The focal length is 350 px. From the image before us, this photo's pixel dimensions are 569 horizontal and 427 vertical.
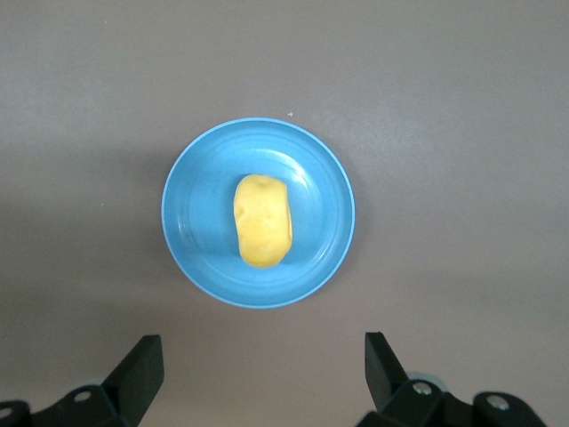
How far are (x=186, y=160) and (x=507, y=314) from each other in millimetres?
387

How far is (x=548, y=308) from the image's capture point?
38.0cm

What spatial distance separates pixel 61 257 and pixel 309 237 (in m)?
0.281

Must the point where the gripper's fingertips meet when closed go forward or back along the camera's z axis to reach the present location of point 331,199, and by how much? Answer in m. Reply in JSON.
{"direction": "forward", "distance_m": 0.191}

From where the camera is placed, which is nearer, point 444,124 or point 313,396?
point 444,124

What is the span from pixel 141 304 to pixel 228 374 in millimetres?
131

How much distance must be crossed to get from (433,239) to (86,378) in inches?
17.24

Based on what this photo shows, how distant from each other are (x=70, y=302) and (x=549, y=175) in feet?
1.790

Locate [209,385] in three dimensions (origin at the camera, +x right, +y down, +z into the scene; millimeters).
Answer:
(-92, 204, 410)

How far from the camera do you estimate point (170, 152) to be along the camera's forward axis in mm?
362

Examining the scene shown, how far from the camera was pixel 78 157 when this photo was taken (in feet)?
1.201

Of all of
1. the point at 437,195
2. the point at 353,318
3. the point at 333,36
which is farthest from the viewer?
the point at 353,318

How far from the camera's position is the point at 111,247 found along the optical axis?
15.06 inches

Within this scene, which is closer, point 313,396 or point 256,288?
point 256,288

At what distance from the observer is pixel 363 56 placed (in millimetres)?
340

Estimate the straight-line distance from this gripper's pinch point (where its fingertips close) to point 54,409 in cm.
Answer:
8.6

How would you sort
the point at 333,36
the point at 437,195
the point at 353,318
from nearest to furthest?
the point at 333,36
the point at 437,195
the point at 353,318

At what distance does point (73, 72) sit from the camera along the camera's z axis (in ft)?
1.150

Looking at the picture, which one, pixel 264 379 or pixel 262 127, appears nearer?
pixel 262 127

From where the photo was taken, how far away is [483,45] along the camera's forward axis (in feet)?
1.099

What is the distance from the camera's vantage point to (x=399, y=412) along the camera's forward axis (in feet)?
0.304

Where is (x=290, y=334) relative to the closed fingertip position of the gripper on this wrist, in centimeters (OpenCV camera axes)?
(1.5, 7.7, 23.1)

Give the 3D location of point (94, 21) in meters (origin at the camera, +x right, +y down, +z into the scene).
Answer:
(-0.192, -0.194, 0.342)

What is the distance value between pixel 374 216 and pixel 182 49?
261 mm

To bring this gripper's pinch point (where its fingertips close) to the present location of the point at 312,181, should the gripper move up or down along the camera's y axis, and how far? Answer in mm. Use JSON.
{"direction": "up", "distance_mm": 94}

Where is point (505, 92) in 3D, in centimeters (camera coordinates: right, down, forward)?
(22.0, -12.3, 34.2)

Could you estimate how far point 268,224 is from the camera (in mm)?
324
